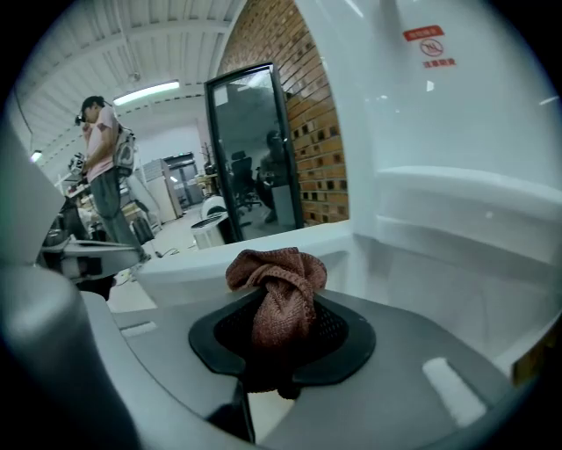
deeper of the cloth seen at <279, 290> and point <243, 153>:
point <243, 153>
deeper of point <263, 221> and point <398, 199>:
point <263, 221>
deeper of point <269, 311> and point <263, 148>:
point <263, 148>
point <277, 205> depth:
25.0 in
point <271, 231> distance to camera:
27.0 in
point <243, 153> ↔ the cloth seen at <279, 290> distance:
24.5 in
